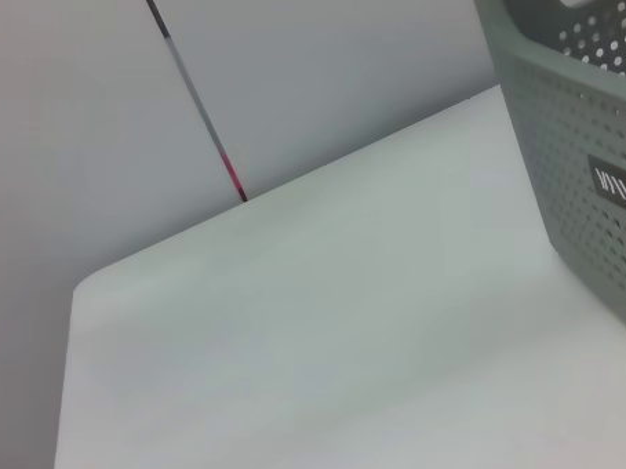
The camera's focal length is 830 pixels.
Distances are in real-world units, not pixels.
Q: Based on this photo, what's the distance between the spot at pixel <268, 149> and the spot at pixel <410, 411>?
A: Somewhere around 0.418 meters.
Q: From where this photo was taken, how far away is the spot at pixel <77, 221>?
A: Somewhere near 0.804 meters.
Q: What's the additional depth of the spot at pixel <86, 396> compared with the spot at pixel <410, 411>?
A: My estimate is 0.153 meters.
